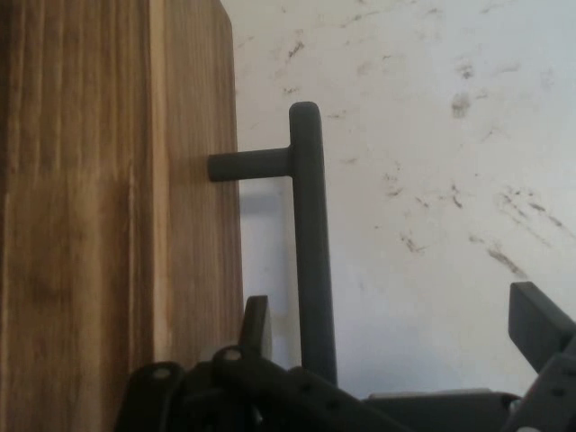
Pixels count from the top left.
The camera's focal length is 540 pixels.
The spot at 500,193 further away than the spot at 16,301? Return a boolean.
true
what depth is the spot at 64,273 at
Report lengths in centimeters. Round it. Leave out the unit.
19
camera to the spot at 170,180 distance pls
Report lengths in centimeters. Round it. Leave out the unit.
21
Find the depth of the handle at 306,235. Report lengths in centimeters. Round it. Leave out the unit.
24
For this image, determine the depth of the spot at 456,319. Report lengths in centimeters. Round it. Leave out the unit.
30
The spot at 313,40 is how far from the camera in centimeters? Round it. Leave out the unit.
33
